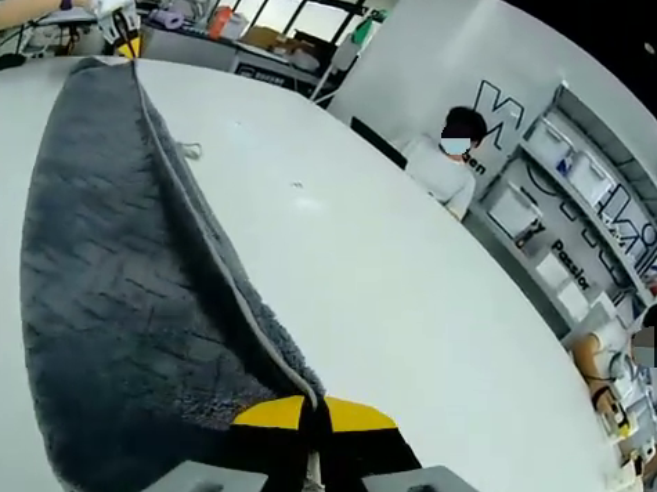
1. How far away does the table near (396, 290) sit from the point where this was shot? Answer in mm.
around 340 millimetres
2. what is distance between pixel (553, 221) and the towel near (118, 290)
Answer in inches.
around 99.1 inches
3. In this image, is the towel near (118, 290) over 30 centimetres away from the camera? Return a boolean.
false
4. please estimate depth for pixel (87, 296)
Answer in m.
around 0.125 metres
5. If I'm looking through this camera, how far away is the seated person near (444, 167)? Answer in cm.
around 137.5 centimetres
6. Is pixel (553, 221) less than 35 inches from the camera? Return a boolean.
false
